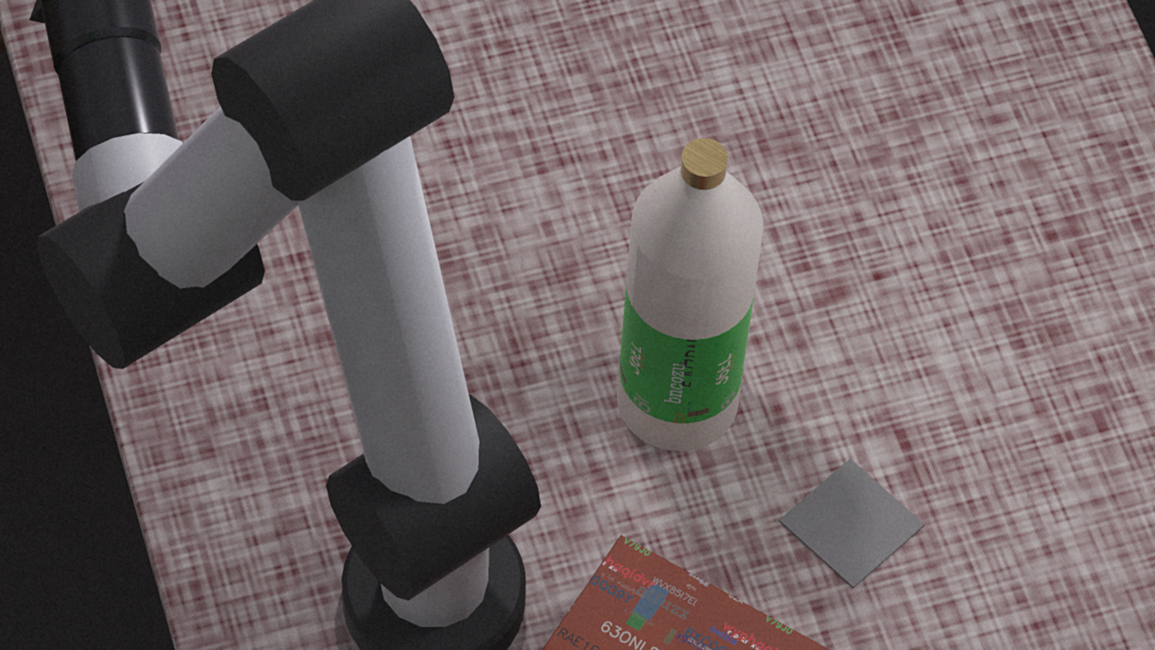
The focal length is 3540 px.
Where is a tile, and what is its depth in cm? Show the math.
Location: (851, 523)
Endpoints: (814, 489), (888, 556)
Size in pixels = sqrt((888 - 814)**2 + (556 - 489)**2) = 100 px
True size ~ 7.2 cm
Depth = focal length * true size / size in pixels = 3540 * 7.2 / 100 = 254.9 cm
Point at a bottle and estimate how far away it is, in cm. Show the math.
Location: (688, 302)
Endpoints: (626, 285), (753, 303)
Size in pixels = sqrt((753 - 626)**2 + (303 - 285)**2) = 128 px
True size ~ 8.7 cm
Depth = focal length * true size / size in pixels = 3540 * 8.7 / 128 = 240.6 cm
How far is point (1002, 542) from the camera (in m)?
2.508
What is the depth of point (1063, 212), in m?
2.655
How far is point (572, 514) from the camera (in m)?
2.508
